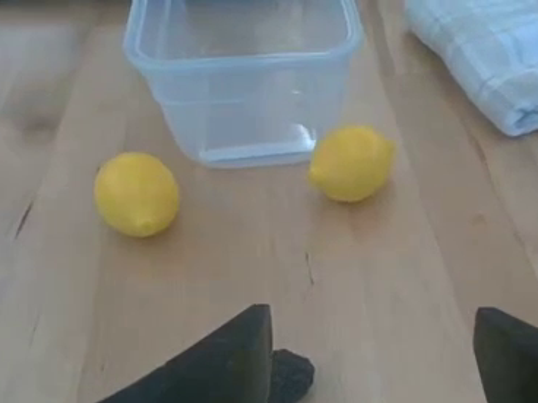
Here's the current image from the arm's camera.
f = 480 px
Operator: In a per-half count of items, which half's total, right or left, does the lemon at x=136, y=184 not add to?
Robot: right
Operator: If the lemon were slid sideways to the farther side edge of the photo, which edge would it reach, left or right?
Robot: right
